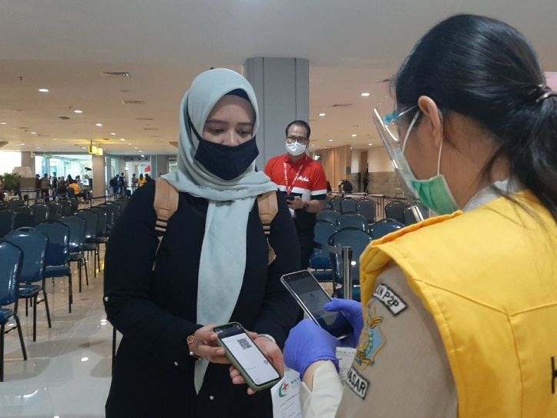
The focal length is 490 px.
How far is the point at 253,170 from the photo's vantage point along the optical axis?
60.6 inches

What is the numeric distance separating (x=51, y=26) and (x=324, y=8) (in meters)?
2.86

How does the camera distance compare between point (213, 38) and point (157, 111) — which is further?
point (157, 111)

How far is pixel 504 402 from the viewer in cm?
53

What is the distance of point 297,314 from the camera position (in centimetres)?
153

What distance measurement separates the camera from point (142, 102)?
11.7 m

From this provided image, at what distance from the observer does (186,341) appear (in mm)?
1240

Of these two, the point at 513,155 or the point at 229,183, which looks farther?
the point at 229,183

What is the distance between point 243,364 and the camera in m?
1.18

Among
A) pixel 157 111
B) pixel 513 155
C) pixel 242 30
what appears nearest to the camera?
pixel 513 155

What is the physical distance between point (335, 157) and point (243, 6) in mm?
26509

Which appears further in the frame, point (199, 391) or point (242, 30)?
point (242, 30)

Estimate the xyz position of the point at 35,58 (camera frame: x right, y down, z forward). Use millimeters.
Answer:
(-3223, -1994, 6467)

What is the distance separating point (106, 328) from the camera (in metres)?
4.94

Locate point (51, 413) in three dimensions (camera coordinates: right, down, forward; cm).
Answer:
(-150, 134, 321)

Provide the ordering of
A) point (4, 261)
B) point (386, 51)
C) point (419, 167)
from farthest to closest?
point (386, 51)
point (4, 261)
point (419, 167)

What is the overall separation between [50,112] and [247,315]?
1368 centimetres

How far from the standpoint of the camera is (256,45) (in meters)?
6.08

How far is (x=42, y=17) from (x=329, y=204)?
6334 millimetres

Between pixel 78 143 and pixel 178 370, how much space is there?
27665 millimetres

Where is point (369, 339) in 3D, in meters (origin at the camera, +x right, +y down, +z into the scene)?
(0.11, 0.16, 0.61)

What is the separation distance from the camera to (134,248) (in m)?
1.29

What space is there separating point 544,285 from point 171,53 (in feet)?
20.8
